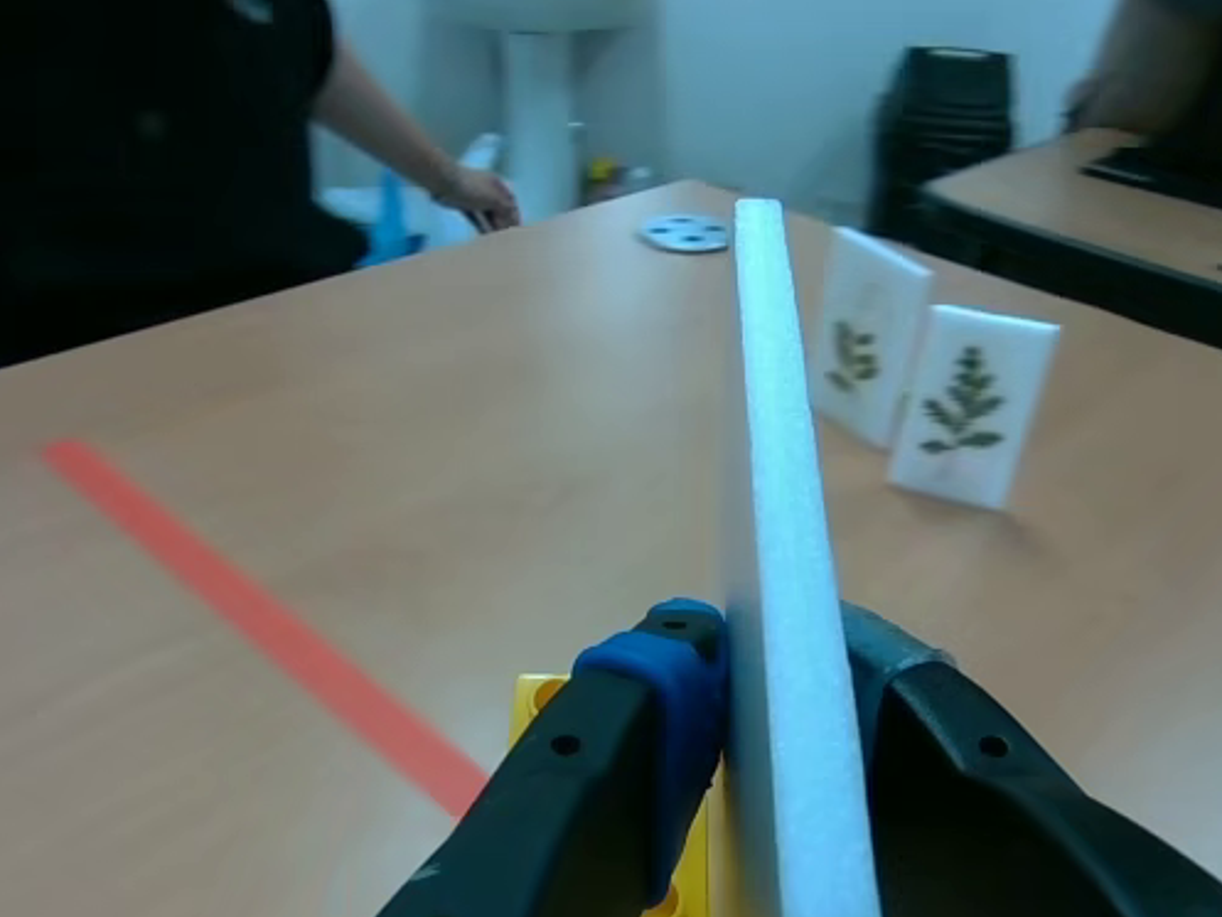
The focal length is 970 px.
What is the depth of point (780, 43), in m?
2.15
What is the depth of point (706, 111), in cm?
231.0
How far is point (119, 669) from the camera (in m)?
0.35
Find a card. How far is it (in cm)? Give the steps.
Position in the image: (987, 360)
Opposite edges: (914, 387), (1032, 421)
Size in pixels = sqrt((1032 - 914)^2 + (421 - 387)^2) = 123 px
Actual size ≈ 5.6 cm
Depth = focal length * actual size / size in pixels = 970 * 5.6 / 123 = 44.2 cm
